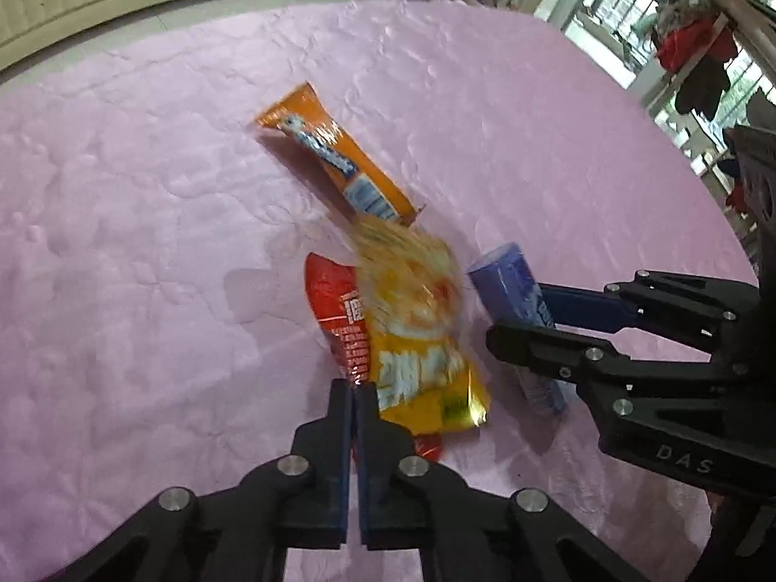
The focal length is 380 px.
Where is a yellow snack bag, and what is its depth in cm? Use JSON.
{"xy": [428, 384], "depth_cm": 15.0}
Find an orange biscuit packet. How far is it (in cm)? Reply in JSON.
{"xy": [300, 116], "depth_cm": 19.8}
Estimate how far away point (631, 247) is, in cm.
24.0
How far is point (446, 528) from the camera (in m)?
0.061
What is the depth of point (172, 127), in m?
0.207
